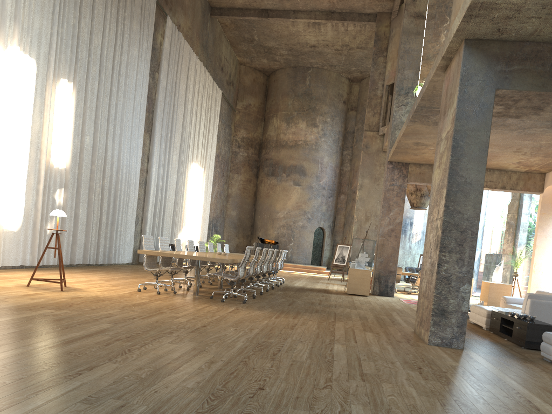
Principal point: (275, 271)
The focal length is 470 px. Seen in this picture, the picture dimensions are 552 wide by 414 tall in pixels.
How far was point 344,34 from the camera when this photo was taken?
22.6 meters

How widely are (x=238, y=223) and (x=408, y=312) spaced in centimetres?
1978

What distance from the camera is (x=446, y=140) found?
247 inches

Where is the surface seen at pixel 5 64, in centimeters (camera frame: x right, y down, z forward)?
(-517, -394, 905)

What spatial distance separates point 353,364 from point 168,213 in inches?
599

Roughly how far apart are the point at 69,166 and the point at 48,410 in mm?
10276

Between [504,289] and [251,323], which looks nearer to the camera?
[251,323]

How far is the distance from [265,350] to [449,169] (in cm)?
332

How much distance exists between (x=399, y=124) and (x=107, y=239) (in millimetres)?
9023

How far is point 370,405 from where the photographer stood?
3.29 metres

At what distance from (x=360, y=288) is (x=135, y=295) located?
672 centimetres

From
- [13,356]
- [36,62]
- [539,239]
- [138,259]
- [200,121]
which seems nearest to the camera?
[13,356]

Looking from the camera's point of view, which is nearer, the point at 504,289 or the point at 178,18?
the point at 504,289

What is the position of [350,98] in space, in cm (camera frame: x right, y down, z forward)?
(452, -1044, 2865)

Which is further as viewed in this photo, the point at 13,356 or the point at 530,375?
the point at 530,375

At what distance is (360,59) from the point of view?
82.6ft

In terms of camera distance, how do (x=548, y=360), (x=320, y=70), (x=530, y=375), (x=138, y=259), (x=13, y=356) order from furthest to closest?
(x=320, y=70)
(x=138, y=259)
(x=548, y=360)
(x=530, y=375)
(x=13, y=356)

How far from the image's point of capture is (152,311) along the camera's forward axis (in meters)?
6.38

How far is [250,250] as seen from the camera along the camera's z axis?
867 cm

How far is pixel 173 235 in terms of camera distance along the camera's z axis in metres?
19.2

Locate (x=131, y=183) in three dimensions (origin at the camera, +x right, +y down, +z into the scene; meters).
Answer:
(-4.56, -2.77, 14.98)

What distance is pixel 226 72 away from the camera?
2500cm

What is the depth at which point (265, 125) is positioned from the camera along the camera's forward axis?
94.3ft
